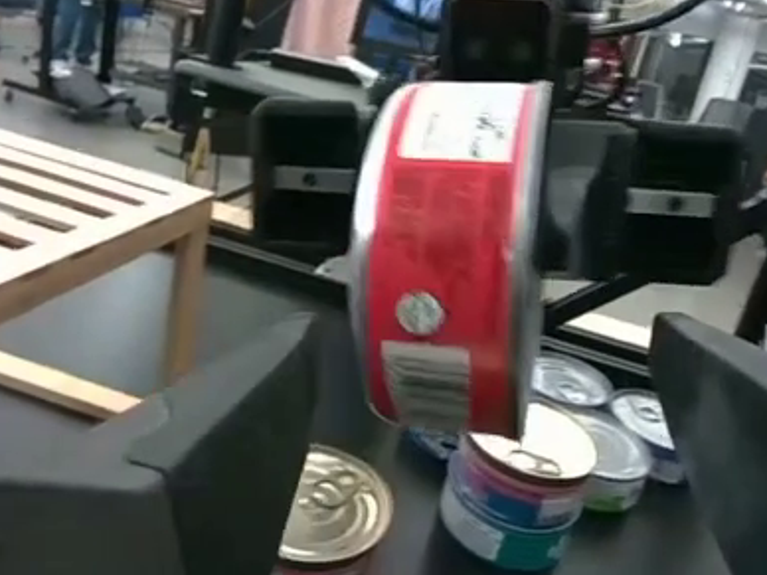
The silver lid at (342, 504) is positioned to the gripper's left.
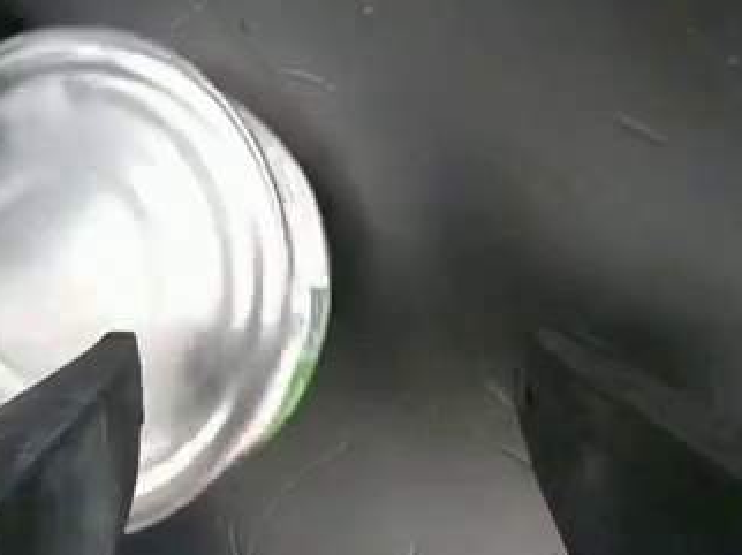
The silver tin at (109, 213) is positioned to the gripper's left.
